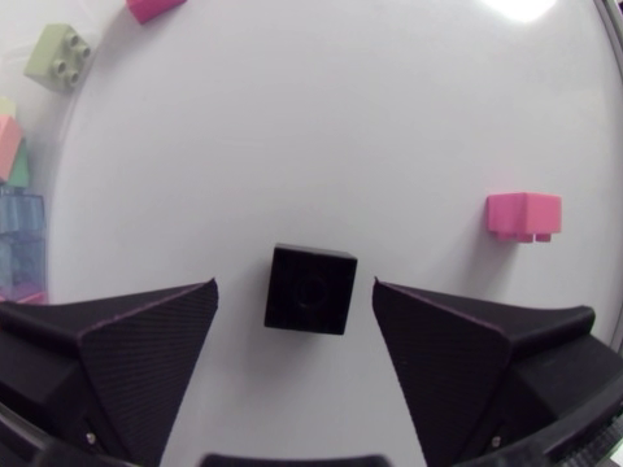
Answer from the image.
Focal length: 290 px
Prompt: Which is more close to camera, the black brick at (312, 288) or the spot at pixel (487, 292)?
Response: The black brick at (312, 288)

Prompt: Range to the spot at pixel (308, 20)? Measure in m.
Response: 0.12 metres

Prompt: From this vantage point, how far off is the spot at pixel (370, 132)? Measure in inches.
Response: 5 inches

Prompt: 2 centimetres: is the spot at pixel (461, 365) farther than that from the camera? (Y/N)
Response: Y

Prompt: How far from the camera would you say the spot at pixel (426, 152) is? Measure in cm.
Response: 13 centimetres

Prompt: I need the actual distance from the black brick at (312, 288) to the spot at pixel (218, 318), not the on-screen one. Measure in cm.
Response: 5 centimetres

